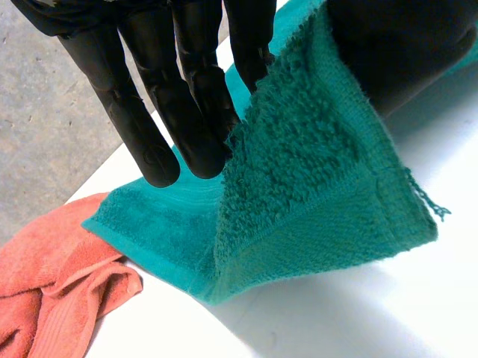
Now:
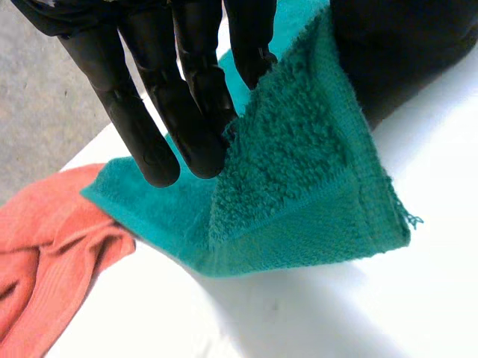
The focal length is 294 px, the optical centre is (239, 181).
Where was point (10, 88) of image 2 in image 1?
[15, 122]
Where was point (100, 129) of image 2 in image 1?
[106, 157]
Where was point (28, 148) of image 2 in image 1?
[34, 180]
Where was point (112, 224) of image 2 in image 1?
[117, 260]
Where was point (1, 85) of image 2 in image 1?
[6, 120]
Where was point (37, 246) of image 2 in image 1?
[39, 287]
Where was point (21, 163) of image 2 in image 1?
[28, 197]
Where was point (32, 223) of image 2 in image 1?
[34, 262]
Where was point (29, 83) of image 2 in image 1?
[34, 116]
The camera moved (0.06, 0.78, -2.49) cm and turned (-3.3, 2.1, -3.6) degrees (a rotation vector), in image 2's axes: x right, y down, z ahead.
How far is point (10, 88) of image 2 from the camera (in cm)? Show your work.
Same point in image 1: (15, 122)
Lens distortion: small
Without the rotation = (15, 122) rotated by (3.3, -2.1, 3.6) degrees = (-1, 87)
Disparity in x = -1 − 10 = -11 px
Pixels from centre = -1 − 239 = -240 px
Depth = (focal length × move right − pixels from centre × move ahead) / disparity = (294 × 0.06 − (-240) × (-2.49)) / (-11) = (17.64 − 597.6) / (-11) = -579.96 / (-11) = 52.7 cm
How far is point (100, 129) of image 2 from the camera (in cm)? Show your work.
Same point in image 1: (106, 157)
Lens distortion: small
Without the rotation = (106, 157) rotated by (3.3, -2.1, 3.6) degrees = (94, 130)
Disparity in x = 94 − 100 = -6 px, too small to triangulate
Estimated depth ≈ 64.2 cm
